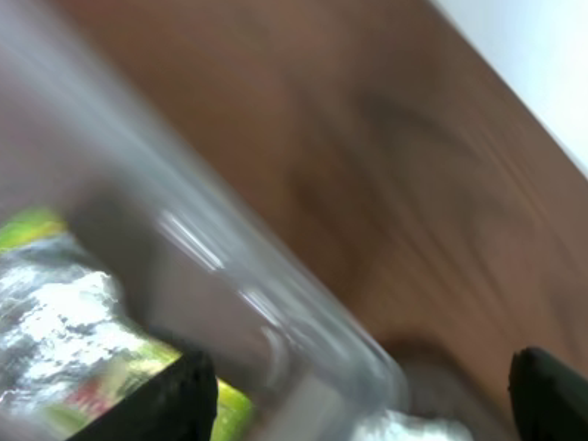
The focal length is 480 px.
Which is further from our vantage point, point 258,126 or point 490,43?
point 490,43

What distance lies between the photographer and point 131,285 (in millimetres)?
266

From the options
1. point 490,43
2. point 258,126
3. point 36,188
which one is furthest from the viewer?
point 490,43

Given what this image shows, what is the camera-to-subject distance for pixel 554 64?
31.2 centimetres

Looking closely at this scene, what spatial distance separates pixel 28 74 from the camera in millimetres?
268

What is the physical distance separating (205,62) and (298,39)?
63 mm

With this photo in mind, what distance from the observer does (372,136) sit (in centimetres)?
31.6

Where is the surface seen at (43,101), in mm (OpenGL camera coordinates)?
(-129, 63, -268)

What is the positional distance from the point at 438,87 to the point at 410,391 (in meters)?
0.210

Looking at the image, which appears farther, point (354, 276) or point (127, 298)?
point (354, 276)

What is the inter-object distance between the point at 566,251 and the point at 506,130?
105 mm

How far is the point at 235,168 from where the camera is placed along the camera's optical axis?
0.290 meters

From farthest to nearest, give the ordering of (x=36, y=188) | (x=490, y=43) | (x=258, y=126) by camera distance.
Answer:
(x=490, y=43) > (x=258, y=126) > (x=36, y=188)

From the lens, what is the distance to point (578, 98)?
32.0 cm

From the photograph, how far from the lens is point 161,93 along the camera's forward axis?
0.285 metres

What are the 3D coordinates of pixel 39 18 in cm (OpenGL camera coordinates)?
(-13.5, 10.9, -27.4)

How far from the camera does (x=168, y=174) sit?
0.280 m

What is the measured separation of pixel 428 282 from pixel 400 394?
0.239 ft

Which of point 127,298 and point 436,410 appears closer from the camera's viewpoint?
point 127,298

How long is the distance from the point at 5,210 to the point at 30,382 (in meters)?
0.084

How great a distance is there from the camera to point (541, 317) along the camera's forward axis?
0.331 meters

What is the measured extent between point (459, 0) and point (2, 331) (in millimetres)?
340

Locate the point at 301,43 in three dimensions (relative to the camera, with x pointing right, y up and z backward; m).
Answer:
(0.006, 0.116, -0.312)
